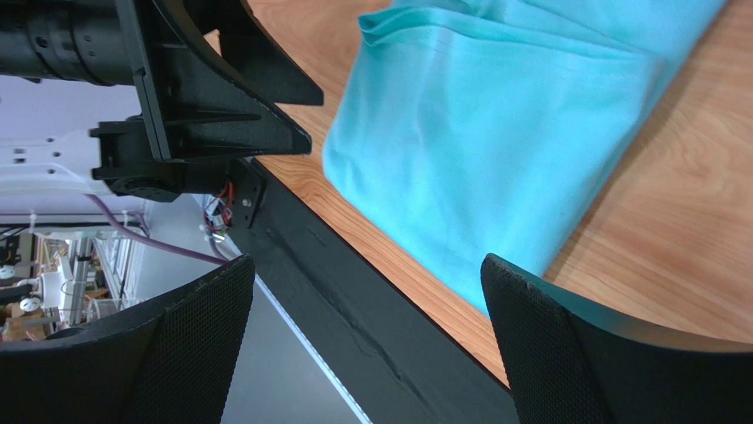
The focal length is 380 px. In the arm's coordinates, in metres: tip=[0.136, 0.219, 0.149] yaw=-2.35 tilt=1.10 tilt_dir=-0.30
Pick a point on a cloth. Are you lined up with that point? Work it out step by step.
Cloth: at (506, 89)
Going straight down, the gripper lands at: (511, 240)
Offset right in the image ~ -0.001 m
Offset up in the image ~ 0.101 m
Image right, in the arm's axes = (cos(yaw), sin(yaw)) = (cos(-2.35), sin(-2.35)) = (-0.703, -0.711)
Image up, in the arm's axes = (-sin(yaw), cos(yaw)) = (0.711, -0.703)
Move = offset right * image right + offset up * image up = -0.001 * (-0.703, -0.711) + 0.101 * (0.711, -0.703) = (0.073, -0.070) m
Goal = tip + move = (0.136, 0.219) + (0.073, -0.070) = (0.209, 0.149) m
Length of the move = sqrt(0.073**2 + (-0.070)**2) = 0.101 m
Lined up (within 0.02 m)? 0.101 >= 0.02, so no
